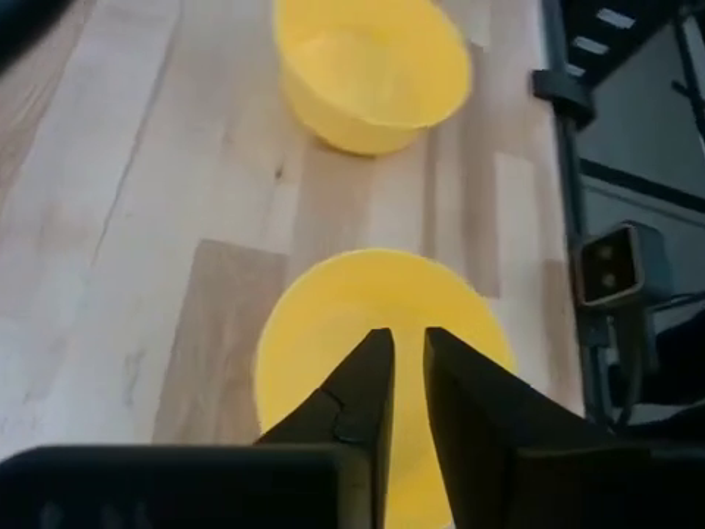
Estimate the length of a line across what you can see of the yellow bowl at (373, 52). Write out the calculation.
Physical size ≈ 11.1 cm
Opposite edges: (282, 77), (469, 77)
Size in pixels = 469 - 282 = 187 px
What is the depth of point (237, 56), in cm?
29.3
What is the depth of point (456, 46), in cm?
29.5
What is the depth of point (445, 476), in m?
0.09
